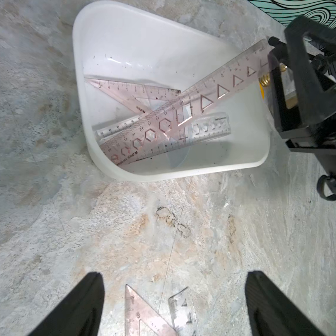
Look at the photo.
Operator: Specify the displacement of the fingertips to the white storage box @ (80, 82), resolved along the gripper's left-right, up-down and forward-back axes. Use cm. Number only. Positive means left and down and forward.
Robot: (7.3, -7.5, 10.3)
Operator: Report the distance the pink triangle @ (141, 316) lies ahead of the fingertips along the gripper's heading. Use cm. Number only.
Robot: 5.9
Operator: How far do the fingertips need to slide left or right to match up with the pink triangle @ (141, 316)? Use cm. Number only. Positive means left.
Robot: 3.6
